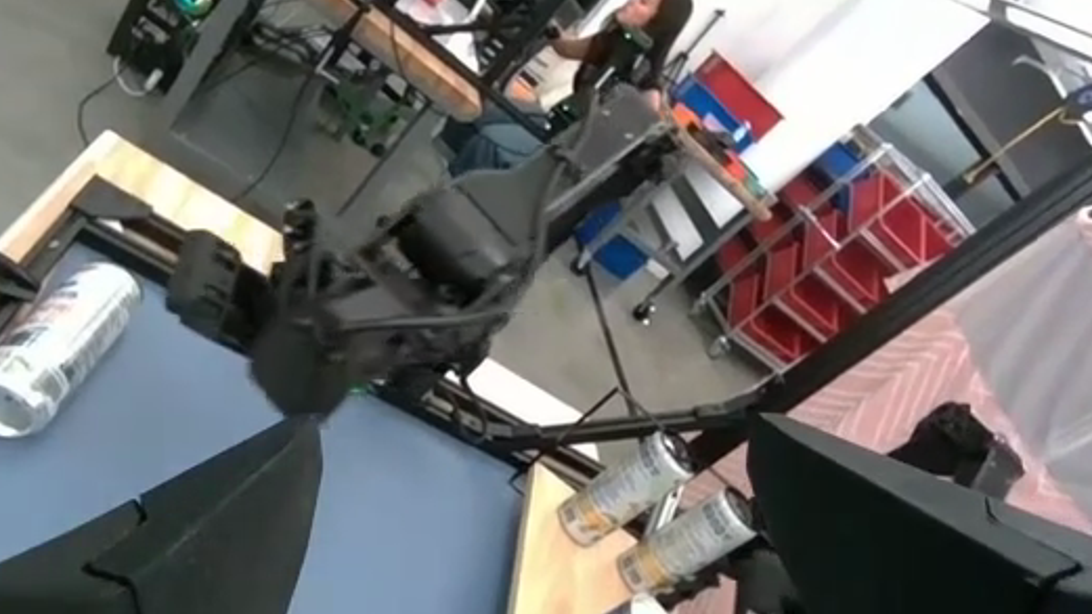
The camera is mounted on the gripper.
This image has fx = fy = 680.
<question>how wide would u say the white can located at (638, 480) is
Give it in inches. No need to be exact. Just the number.</question>
<answer>2</answer>
<question>Estimate, in the real 3D scene, the distance from the silver can located at (36, 365) to the white can located at (638, 480). Give it in inches. No need to be exact. Just the number.</question>
<answer>21</answer>
<question>Between the white can located at (638, 480) and the silver can located at (36, 365), what's closest to the camera?</question>
<answer>silver can</answer>
